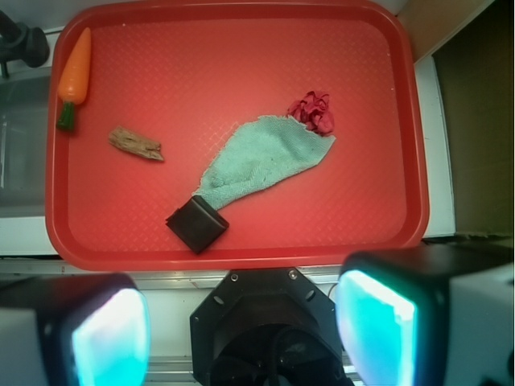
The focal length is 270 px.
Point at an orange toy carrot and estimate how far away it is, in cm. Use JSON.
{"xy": [74, 71], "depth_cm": 27.4}
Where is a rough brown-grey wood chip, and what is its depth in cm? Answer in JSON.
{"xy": [136, 145], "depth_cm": 27.1}
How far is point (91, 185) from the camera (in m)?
0.281
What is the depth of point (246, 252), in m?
0.277
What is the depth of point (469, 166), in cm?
27.6
